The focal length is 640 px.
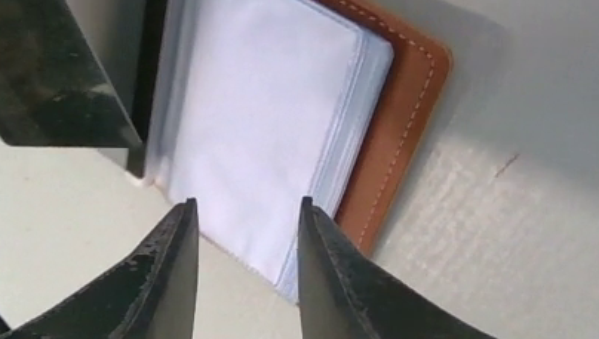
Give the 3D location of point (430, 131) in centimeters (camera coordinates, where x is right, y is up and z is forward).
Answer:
(3.3, 1.0, 16.4)

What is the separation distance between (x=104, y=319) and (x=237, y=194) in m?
0.12

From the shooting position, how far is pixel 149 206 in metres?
0.25

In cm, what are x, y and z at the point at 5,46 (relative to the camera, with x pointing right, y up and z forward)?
(-8.5, 3.6, 17.8)

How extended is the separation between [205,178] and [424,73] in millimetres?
86

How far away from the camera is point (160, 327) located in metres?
0.09

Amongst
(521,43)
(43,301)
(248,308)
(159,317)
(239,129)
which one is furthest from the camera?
(43,301)

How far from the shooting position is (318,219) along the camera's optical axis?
13.2 cm

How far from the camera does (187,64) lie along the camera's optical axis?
7.43 inches

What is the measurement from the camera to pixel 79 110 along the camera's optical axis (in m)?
0.20

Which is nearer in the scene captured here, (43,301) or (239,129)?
(239,129)

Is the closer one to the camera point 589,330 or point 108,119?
point 589,330

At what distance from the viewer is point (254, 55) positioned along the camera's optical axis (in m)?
0.17

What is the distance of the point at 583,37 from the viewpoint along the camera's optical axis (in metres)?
0.14

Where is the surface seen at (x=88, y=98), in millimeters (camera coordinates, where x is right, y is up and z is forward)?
(-65, 22, 191)

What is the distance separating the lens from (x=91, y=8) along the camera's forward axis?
8.00 inches

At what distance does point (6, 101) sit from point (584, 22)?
16.3 cm

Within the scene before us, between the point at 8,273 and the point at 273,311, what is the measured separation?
0.20 meters

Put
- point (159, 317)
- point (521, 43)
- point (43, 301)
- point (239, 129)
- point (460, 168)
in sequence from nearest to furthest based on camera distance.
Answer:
1. point (159, 317)
2. point (521, 43)
3. point (460, 168)
4. point (239, 129)
5. point (43, 301)

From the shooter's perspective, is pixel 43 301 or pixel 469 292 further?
pixel 43 301

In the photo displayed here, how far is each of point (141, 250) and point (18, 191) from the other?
231 mm

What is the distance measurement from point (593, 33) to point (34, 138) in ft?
0.55

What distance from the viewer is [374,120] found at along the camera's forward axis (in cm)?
16.0
